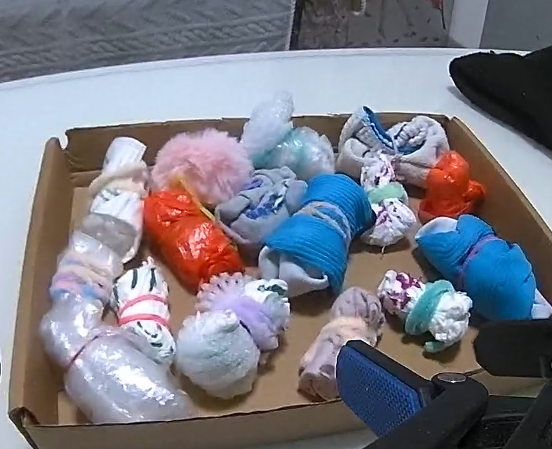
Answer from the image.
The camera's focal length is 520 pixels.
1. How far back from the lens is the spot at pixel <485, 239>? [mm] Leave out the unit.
316
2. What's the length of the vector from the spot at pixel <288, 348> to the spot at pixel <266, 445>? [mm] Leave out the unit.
60
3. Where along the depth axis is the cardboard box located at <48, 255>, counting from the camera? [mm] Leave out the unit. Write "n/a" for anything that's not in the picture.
286
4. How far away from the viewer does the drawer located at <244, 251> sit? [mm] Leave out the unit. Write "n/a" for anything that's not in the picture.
n/a
